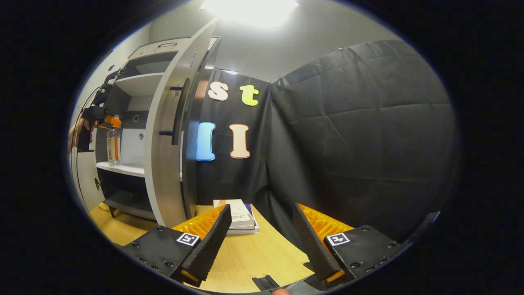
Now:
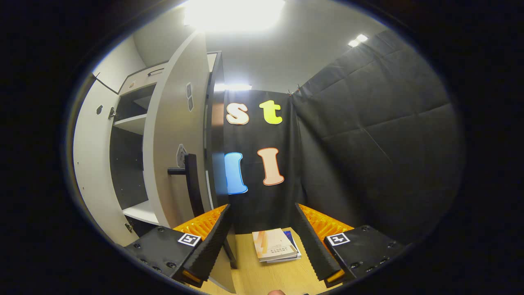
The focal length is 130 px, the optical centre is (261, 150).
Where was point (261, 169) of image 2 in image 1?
[230, 141]
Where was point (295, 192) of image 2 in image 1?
[260, 170]
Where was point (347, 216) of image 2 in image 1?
[305, 194]
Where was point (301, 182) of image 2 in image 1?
[265, 161]
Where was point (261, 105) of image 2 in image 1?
[241, 88]
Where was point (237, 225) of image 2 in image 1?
[199, 191]
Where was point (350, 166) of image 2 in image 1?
[310, 147]
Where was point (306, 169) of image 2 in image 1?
[271, 148]
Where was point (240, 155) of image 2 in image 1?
[213, 126]
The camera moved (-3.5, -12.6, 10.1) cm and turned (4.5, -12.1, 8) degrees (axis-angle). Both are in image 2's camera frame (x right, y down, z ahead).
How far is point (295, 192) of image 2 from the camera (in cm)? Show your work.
In image 1: (260, 170)
Lens distortion: too large to triangulate
Depth by eye: about 99.0 cm
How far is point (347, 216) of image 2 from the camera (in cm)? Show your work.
In image 1: (305, 194)
Lens distortion: too large to triangulate
Depth by eye: about 58.6 cm
